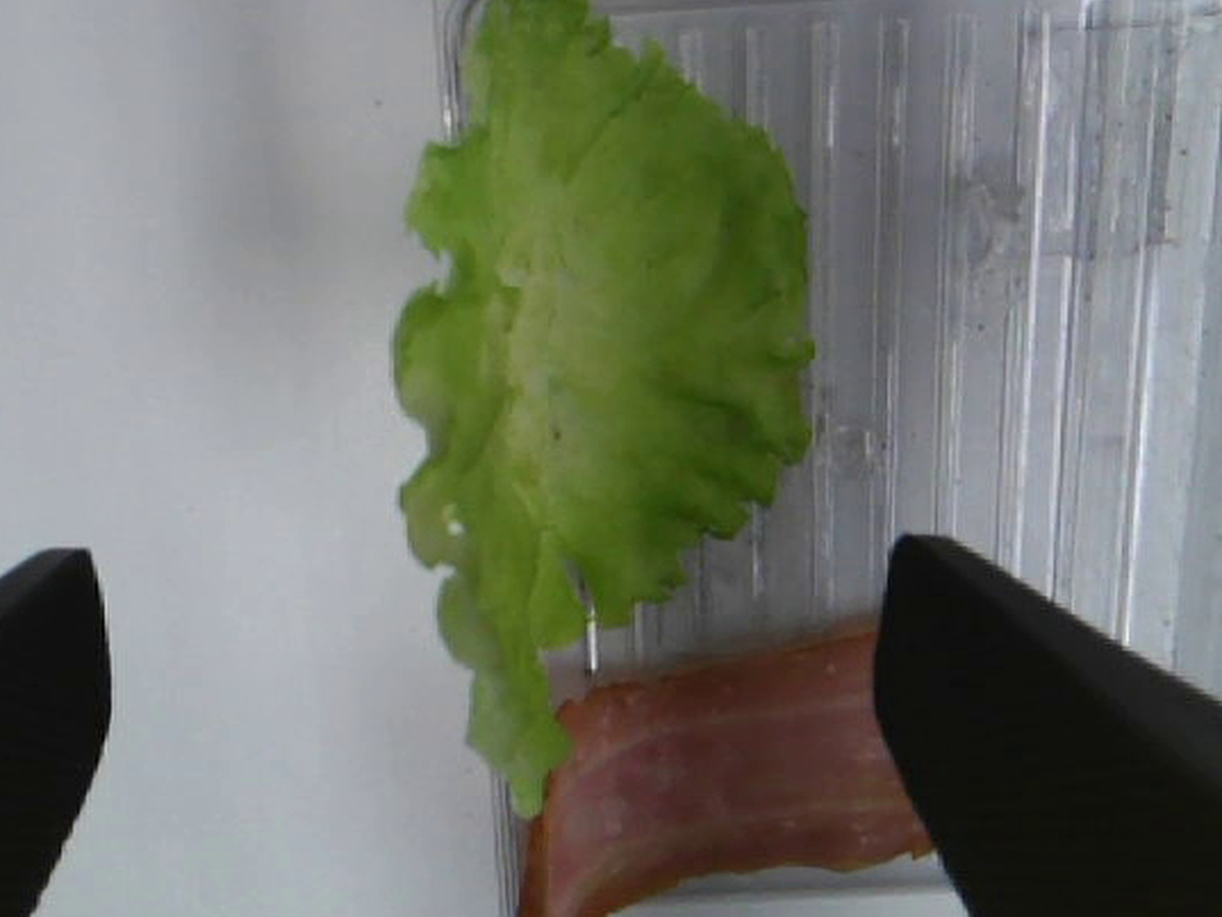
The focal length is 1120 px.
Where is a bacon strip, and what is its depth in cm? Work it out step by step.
Pixel: (749, 763)
Opposite edges: (681, 674), (722, 870)
Size in the image = √((722 - 681)² + (870 - 674)²) = 200 px
Real size ≈ 4.0 cm
Distance from the camera = focal length · real size / size in the image = 1120 · 4.0 / 200 = 22.4 cm
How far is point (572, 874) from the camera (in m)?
0.206
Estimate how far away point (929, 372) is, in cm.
20.3
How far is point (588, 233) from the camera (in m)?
0.176
